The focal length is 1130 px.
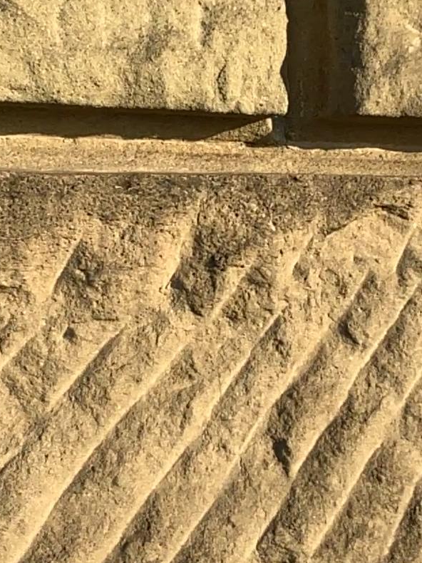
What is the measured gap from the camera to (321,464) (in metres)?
1.20

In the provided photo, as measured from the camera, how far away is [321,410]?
1199 millimetres

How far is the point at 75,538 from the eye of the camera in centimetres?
108

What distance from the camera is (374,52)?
122cm

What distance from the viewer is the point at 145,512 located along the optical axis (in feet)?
3.68

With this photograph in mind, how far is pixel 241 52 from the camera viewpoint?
116cm

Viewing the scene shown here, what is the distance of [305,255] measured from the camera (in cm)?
118

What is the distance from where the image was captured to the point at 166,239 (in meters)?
1.11

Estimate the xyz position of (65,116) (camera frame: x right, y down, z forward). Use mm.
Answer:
(-151, -171, 1171)

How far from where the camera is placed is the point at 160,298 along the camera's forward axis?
1.12 metres
